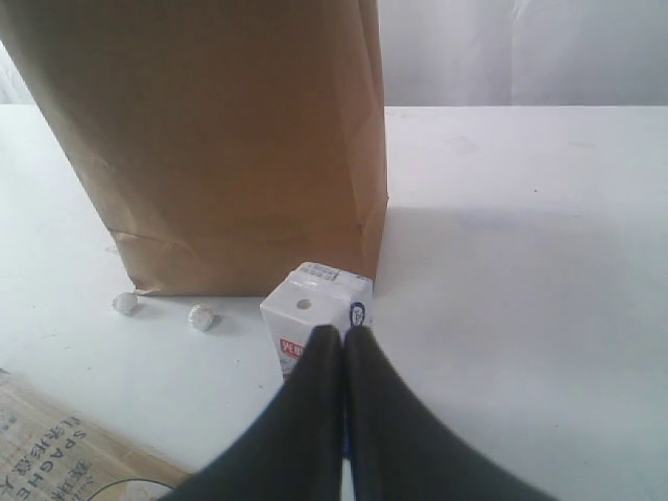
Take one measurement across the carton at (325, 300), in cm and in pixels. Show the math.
Real size ≈ 6.0 cm
Edge pixels: (270, 335), (365, 276)
Apparent size = √((365 - 270)² + (335 - 276)²) = 112 px
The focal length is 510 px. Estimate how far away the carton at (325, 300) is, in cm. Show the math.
Distance from the camera = focal length × real size / apparent size = 510 × 6.0 / 112 = 27.3 cm
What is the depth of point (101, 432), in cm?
31.1
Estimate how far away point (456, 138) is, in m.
0.621
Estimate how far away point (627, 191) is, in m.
0.478
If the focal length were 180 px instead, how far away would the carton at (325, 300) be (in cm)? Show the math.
Distance from the camera = focal length × real size / apparent size = 180 × 6.0 / 112 = 9.6 cm
